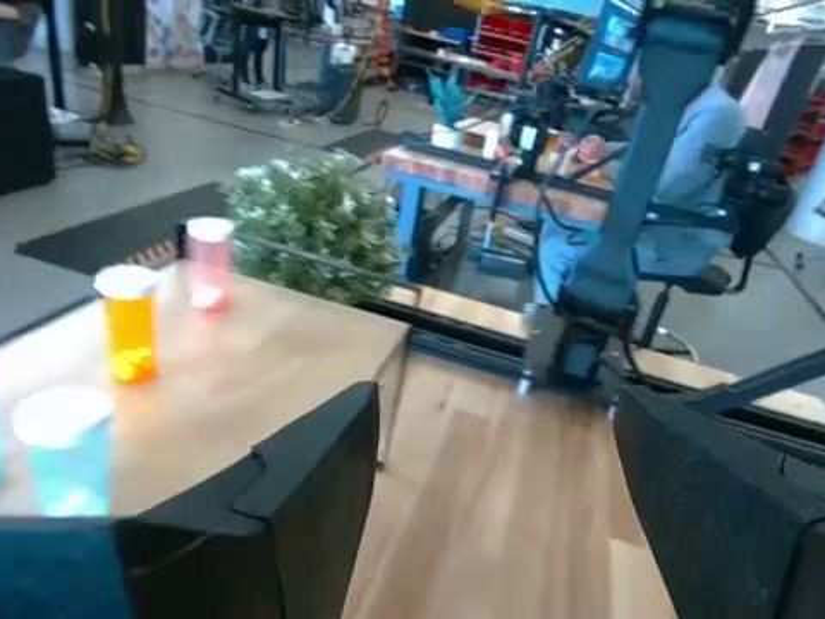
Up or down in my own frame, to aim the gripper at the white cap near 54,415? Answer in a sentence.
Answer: In the gripper's own frame, the vertical direction toward the white cap near 54,415 is down.
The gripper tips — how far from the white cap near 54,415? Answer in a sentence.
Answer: The distance separating the white cap near 54,415 from the fingertips is 6.9 in.
